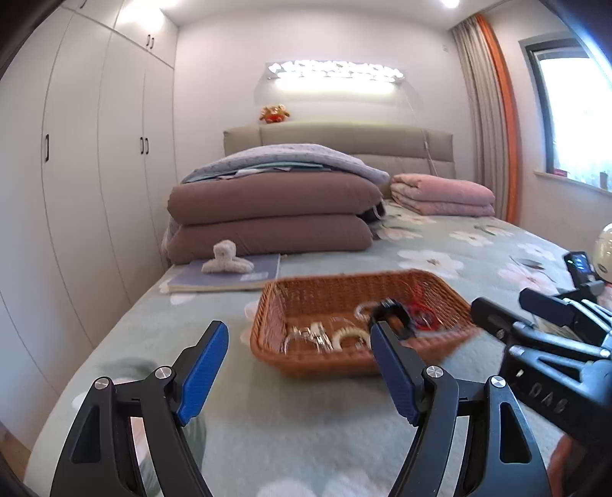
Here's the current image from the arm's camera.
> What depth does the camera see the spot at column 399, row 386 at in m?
0.075
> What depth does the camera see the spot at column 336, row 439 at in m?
0.182
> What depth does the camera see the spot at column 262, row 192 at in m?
0.619
